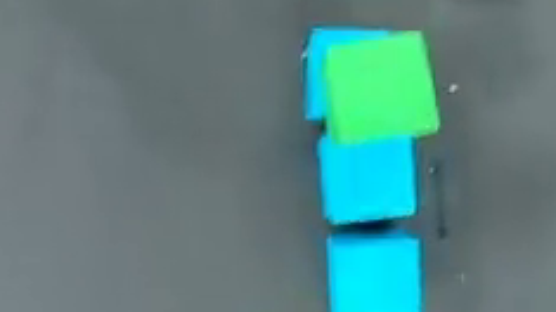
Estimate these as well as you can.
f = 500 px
How far into the scene is the green cube located at (377,79), counting from the camera? Use centimeters. Return JSON.
Answer:
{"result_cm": 14.1}
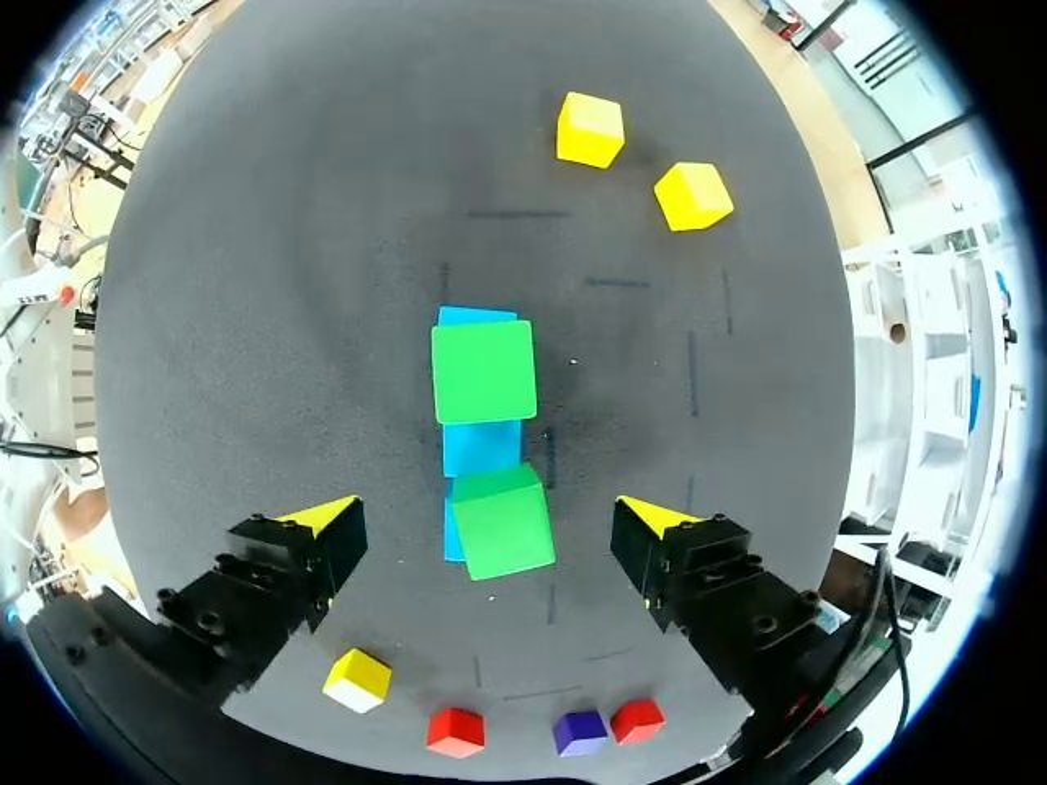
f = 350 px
How far into the scene is the yellow cube located at (692,195), counting from the camera? Use centimeters. Return JSON.
Answer:
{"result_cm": 13.8}
